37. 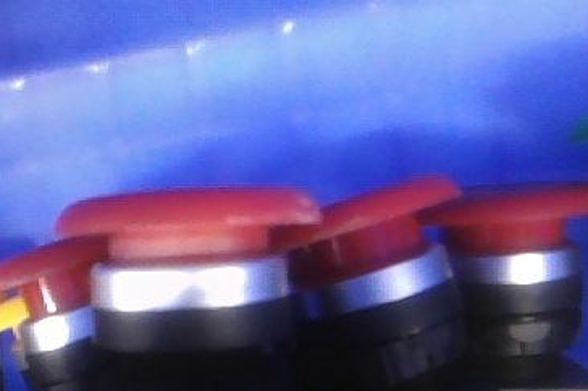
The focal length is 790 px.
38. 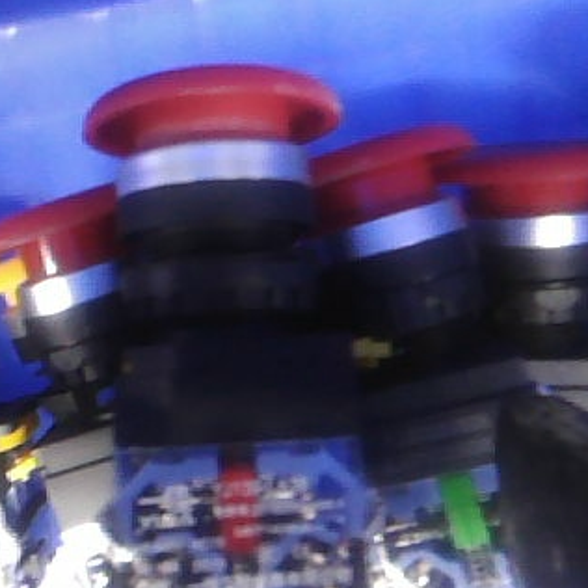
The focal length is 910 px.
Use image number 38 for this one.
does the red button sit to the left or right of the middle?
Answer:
left
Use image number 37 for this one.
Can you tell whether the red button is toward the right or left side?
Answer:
left
